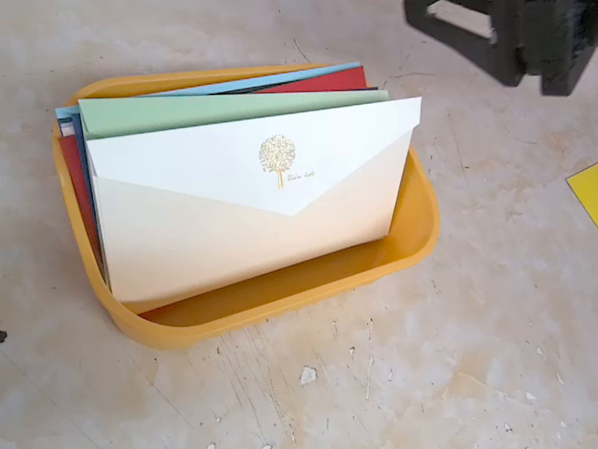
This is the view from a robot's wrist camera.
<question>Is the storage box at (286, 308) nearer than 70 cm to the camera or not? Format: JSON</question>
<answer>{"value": true}</answer>
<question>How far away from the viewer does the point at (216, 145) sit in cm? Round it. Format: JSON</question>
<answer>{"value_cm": 28}</answer>
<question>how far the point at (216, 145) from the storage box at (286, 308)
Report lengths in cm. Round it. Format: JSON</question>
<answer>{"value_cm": 10}</answer>
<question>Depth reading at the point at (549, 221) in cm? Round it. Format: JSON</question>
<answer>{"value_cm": 51}</answer>
